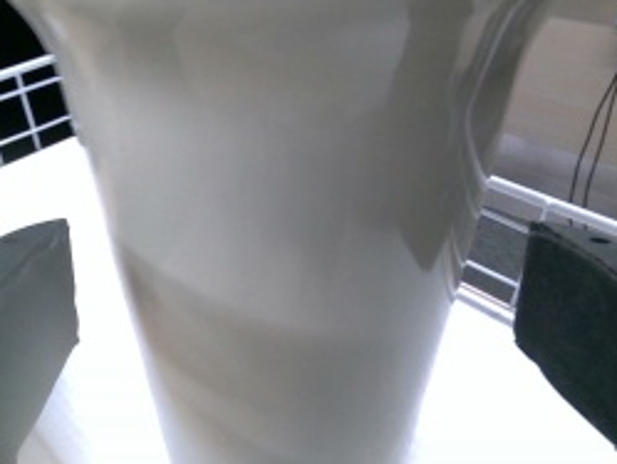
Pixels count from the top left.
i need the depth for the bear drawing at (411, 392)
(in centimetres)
bear drawing not found
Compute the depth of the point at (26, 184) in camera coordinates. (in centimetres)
27.9 cm
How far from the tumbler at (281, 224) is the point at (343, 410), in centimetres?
5.3 cm
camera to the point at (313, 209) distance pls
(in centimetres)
8.7 cm
